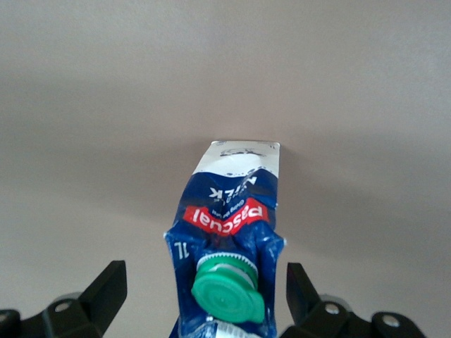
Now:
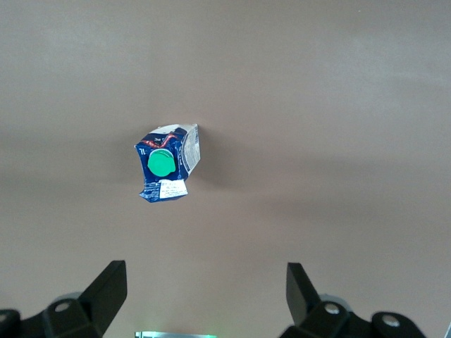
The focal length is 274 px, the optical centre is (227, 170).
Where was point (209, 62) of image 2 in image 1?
[324, 31]
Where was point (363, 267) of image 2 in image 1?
out of view
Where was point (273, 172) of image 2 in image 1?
[400, 238]
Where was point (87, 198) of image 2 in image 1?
[94, 232]
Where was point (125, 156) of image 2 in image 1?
[153, 181]
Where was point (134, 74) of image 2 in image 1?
[181, 44]
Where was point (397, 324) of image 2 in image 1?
on the gripper
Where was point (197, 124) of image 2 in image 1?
[279, 144]
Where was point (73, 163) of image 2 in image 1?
[76, 180]
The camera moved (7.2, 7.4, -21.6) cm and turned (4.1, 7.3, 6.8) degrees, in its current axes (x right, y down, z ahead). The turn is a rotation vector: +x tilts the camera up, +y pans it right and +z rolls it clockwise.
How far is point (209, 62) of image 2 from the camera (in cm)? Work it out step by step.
Same point in image 1: (324, 31)
Lens distortion: small
Corrected for the turn = (324, 31) rotated by (-4.1, -7.3, -6.8) degrees = (269, 51)
Shift in x = 269 - 209 = 60 px
Pixels from centre = 269 - 227 = 42 px
Depth = (focal length * move right - pixels from centre * move ahead) / shift = (274 * 7.2 - 42 * (-21.6)) / 60 = (1972.8 - (-907.2)) / 60 = 2880 / 60 = 48.0 cm
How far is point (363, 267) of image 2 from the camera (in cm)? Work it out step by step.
Same point in image 1: out of view, so can't triangulate
Depth by eye ≈ 60.0 cm
